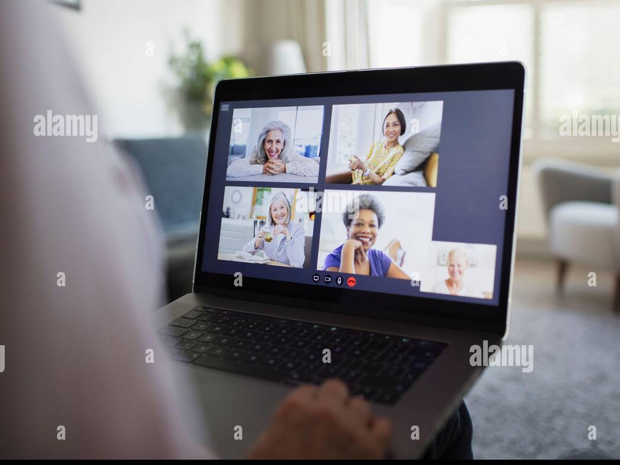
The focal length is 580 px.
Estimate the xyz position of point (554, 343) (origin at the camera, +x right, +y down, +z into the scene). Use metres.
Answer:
(1.01, 0.46, 2.35)

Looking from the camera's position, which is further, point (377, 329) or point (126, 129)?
point (126, 129)

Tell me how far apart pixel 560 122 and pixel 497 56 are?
610 mm

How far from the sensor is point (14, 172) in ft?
0.82

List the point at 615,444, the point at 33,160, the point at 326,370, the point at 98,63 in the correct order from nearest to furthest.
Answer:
the point at 33,160 < the point at 326,370 < the point at 615,444 < the point at 98,63

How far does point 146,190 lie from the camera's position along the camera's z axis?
233 cm

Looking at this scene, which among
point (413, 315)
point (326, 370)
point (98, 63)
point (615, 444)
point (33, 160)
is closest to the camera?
point (33, 160)

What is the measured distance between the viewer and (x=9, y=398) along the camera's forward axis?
0.88 feet

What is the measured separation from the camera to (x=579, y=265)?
3635 millimetres

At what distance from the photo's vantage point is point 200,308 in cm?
74

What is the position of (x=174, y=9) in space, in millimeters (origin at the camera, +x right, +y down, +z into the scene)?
(-706, -1160, 3015)

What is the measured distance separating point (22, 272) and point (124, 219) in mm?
48

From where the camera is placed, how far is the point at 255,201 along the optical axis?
0.76 m

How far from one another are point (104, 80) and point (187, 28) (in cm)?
70

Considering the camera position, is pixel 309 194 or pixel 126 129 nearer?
pixel 309 194

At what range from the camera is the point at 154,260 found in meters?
0.30

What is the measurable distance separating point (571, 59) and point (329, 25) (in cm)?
174

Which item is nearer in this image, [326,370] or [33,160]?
[33,160]

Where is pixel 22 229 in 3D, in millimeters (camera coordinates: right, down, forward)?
(-124, -1, 253)

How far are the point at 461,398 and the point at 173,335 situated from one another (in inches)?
13.1

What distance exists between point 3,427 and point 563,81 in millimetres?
4086

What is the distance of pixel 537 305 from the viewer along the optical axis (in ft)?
9.54

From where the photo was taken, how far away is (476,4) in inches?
153
